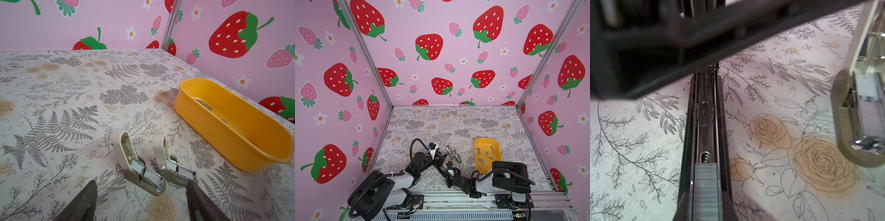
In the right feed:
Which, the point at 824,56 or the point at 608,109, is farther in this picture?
the point at 824,56

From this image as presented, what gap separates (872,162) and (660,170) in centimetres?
14.4

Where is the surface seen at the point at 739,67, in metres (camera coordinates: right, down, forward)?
(0.001, -0.044, 0.182)

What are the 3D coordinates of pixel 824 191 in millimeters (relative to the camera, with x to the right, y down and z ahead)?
(53, 48, 114)

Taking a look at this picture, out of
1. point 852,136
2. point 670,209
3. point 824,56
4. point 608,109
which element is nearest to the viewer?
point 670,209

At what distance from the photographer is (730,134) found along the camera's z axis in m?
0.136

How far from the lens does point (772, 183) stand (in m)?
0.116

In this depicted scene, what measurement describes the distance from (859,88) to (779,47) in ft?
0.300

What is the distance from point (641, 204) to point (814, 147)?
0.432 feet

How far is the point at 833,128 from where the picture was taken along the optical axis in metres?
0.140

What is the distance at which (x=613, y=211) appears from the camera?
0.335 feet

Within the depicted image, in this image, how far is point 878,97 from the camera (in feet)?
0.423

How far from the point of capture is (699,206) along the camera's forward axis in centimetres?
7.1

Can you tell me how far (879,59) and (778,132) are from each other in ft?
0.273

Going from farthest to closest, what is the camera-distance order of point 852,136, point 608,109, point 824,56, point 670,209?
point 824,56 > point 608,109 > point 852,136 > point 670,209

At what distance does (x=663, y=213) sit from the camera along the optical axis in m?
0.103

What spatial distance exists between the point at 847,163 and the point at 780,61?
0.106 metres

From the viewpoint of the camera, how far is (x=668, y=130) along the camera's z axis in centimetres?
13.9

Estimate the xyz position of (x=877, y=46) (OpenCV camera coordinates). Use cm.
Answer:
(9.5, -4.2, 13.3)

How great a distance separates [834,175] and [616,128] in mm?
185

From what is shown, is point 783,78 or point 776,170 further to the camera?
point 783,78

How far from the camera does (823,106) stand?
0.151 meters

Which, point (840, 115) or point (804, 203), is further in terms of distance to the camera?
point (840, 115)
